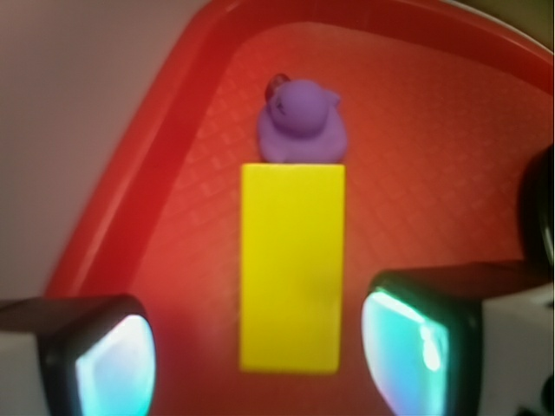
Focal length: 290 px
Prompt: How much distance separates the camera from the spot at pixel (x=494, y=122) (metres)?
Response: approx. 0.121 m

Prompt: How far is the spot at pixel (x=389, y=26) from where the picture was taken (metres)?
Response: approx. 0.133 m

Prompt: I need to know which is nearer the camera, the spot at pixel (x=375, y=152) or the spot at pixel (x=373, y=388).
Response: the spot at pixel (x=373, y=388)

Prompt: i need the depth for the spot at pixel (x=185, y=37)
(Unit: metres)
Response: approx. 0.119 m

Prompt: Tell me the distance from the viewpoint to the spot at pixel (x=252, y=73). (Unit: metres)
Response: approx. 0.128 m

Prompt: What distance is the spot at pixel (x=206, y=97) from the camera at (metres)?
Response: approx. 0.120 m

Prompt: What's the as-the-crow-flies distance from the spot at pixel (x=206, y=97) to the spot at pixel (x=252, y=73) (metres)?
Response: approx. 0.025 m

